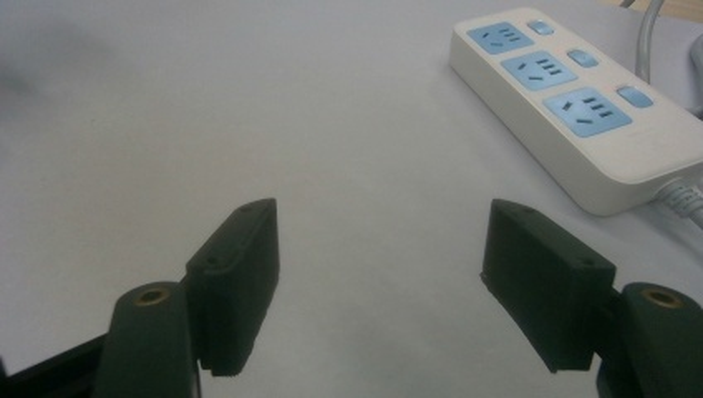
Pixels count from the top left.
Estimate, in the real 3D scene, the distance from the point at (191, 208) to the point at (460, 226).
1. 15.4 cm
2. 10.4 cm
1. 15.4 cm

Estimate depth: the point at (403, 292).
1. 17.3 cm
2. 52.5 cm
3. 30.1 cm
1. 17.3 cm

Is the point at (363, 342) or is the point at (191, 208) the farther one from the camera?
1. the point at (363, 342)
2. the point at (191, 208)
2. the point at (191, 208)

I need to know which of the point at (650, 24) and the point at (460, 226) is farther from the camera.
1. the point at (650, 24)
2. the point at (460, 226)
1. the point at (650, 24)

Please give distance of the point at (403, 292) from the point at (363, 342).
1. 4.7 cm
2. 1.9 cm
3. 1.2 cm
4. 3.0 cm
4. 3.0 cm

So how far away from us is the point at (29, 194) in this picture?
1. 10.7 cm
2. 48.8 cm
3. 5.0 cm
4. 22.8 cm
4. 22.8 cm

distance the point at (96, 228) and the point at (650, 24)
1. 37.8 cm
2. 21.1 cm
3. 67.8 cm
1. 37.8 cm

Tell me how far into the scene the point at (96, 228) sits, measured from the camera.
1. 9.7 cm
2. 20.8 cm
2. 20.8 cm

